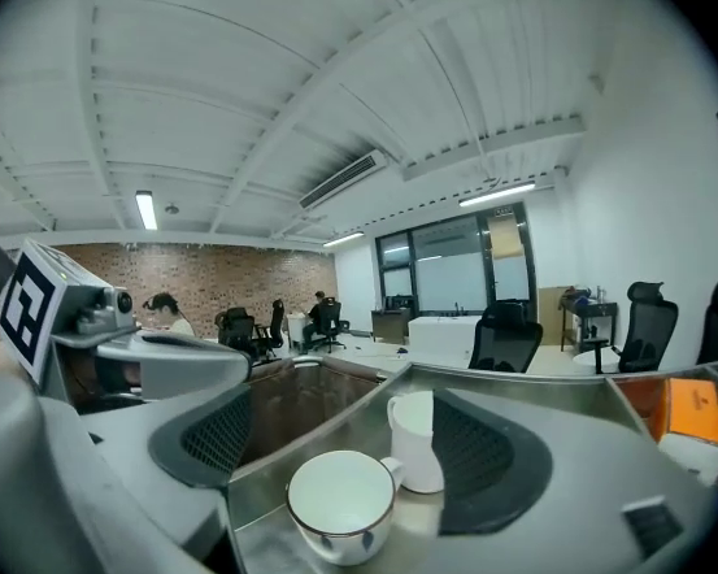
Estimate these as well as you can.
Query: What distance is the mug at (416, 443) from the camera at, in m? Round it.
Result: 0.15 m.
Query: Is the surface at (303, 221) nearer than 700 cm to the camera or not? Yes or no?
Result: Yes.
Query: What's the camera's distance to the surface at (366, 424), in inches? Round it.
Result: 9 in.
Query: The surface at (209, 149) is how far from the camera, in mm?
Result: 1490 mm.
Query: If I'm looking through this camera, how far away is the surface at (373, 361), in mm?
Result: 3140 mm.
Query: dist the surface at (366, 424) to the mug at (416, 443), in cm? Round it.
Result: 10 cm.
